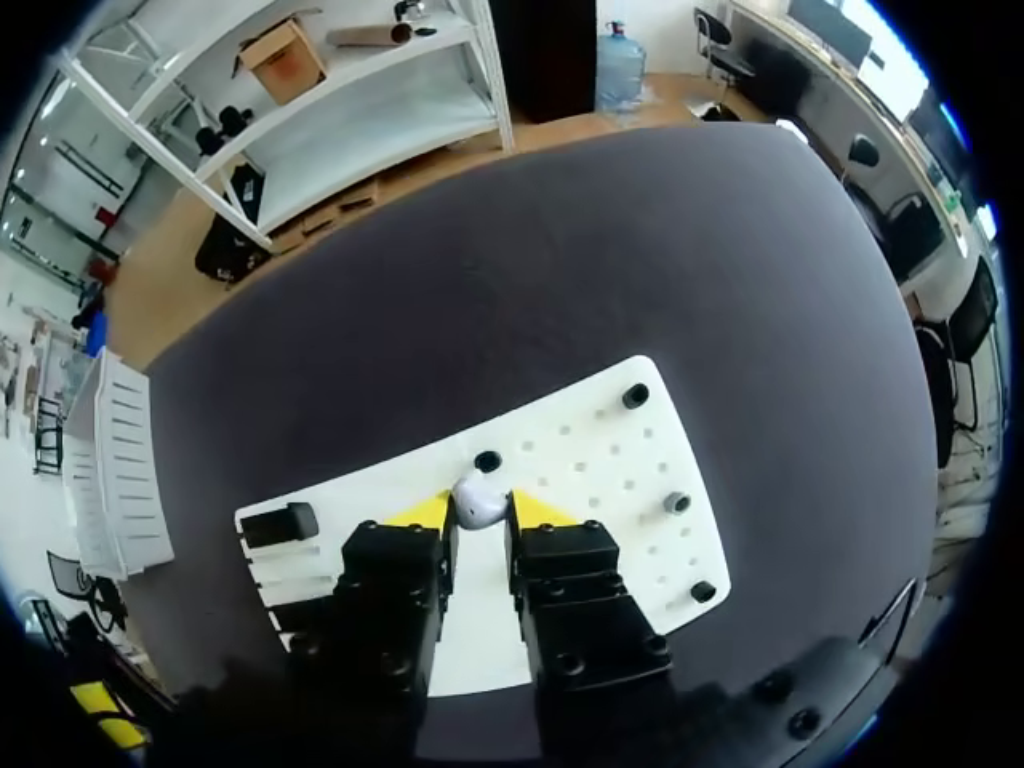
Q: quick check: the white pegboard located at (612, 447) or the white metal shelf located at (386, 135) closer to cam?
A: The nearer one is the white pegboard.
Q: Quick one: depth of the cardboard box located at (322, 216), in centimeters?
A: Depth: 116.9 cm.
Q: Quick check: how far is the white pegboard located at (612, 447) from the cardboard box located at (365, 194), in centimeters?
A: Estimated: 137.4 cm.
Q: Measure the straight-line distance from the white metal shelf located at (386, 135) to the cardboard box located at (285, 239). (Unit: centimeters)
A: ~61.3 cm
